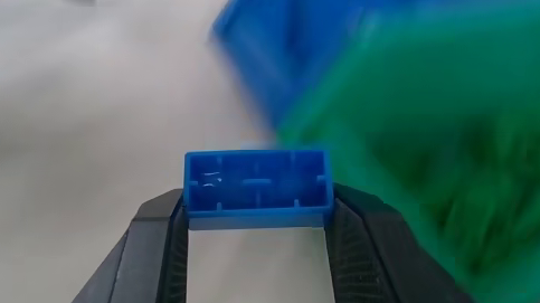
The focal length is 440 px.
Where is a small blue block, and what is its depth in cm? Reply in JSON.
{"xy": [258, 189], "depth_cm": 9.7}
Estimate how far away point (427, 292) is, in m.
0.061
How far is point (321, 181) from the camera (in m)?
0.096
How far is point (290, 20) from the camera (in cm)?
28.7
